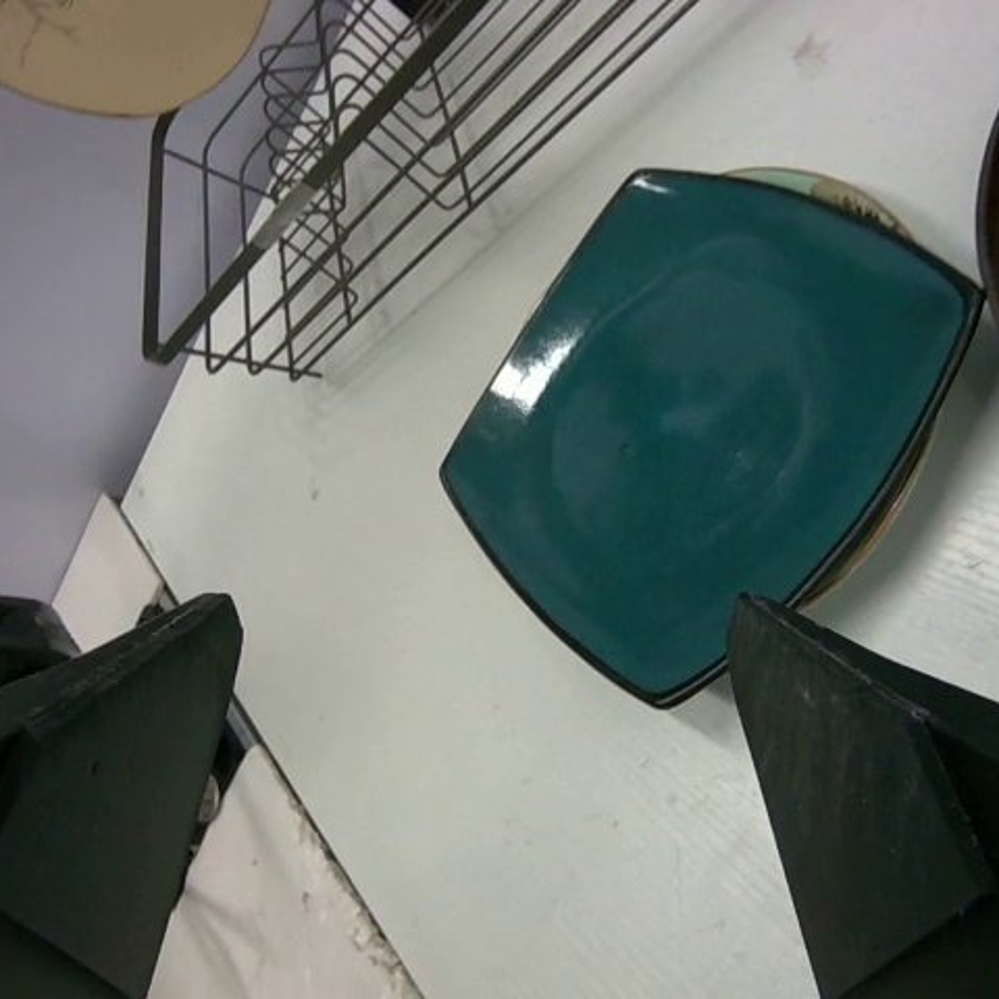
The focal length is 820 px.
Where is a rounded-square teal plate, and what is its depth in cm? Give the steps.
Position in the image: (700, 421)
Opposite edges: (558, 633), (840, 211)
Size in the image = √((840 - 558)² + (633 - 211)²) = 508 px
Real size ≈ 18.2 cm
Distance = focal length × real size / size in the image = 820 × 18.2 / 508 = 29.4 cm
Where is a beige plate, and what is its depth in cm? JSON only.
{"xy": [98, 57], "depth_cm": 47.3}
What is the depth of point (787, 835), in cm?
11.8
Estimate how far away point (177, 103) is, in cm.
50.7
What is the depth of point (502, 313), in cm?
44.1
